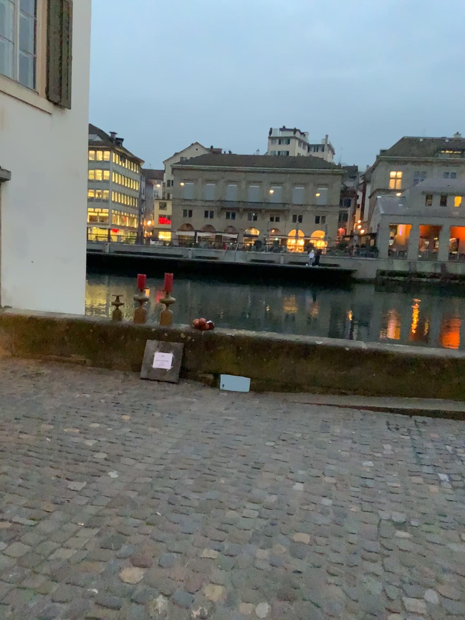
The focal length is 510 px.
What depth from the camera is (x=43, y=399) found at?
15.3 feet

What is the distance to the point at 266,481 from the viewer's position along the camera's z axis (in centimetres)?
319

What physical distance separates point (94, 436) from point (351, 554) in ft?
7.03

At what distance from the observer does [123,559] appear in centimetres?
225

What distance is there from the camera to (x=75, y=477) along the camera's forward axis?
3.12m

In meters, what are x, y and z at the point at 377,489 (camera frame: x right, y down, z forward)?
(0.90, 1.15, 3.16)

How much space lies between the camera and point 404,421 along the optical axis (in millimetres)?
4863

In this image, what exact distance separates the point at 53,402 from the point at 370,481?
2837 mm

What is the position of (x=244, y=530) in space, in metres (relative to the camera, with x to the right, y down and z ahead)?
(0.07, 1.14, 2.58)

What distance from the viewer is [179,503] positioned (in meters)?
2.83

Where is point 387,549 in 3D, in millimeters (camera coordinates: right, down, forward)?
(752, 1189, 2473)

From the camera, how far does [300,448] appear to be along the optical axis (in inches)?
151

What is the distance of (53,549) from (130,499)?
1.95 feet

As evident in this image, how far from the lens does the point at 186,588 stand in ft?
6.81

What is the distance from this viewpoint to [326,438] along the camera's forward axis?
411 centimetres
